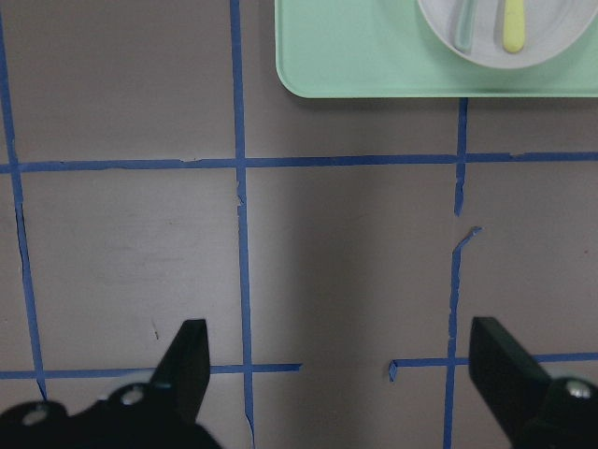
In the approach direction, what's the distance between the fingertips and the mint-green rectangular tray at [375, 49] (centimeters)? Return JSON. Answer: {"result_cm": 32.8}
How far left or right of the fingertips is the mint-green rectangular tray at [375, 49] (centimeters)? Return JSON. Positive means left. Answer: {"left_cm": -5.1}
